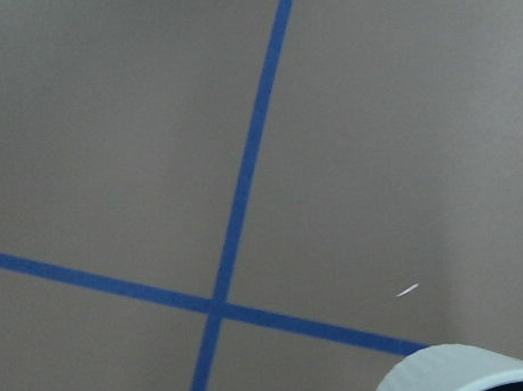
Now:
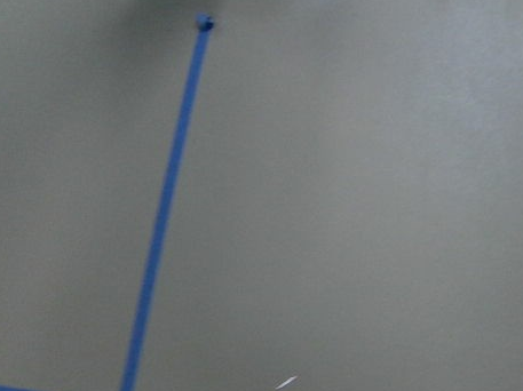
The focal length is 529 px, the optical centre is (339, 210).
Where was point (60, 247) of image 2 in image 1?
[154, 127]
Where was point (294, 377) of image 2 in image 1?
[416, 285]
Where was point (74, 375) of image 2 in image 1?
[167, 266]
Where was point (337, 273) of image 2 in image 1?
[468, 168]
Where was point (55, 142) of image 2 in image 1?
[152, 13]
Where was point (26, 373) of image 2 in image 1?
[115, 261]
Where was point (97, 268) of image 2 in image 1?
[195, 151]
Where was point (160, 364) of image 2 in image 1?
[262, 259]
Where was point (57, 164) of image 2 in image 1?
[154, 37]
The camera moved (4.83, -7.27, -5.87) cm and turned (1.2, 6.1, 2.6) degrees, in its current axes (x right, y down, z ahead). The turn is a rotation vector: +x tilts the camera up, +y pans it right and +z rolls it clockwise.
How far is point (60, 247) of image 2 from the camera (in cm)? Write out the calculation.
Match in image 1: (154, 127)
Lens distortion: small
Corrected for the turn = (154, 127) rotated by (-1.2, -6.1, -2.6) degrees = (85, 145)
Disparity in y = 145 − 247 = -102 px
Pixels from centre = 145 − 210 = -65 px
Depth = (focal length × move down − pixels from centre × move ahead) / disparity = (529 × (-7.27) − (-65) × (-5.87)) / (-102) = (-3845.83 − 381.55) / (-102) = -4227.38 / (-102) = 41.4 cm
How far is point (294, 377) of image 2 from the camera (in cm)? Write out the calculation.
Match in image 1: (416, 285)
Lens distortion: small
Corrected for the turn = (416, 285) rotated by (-1.2, -6.1, -2.6) degrees = (363, 293)
Disparity in y = 293 − 377 = -84 px
Pixels from centre = 293 − 210 = 83 px
Depth = (focal length × move down − pixels from centre × move ahead) / disparity = (529 × (-7.27) − 83 × (-5.87)) / (-84) = (-3845.83 − (-487.21)) / (-84) = -3358.62 / (-84) = 40.0 cm
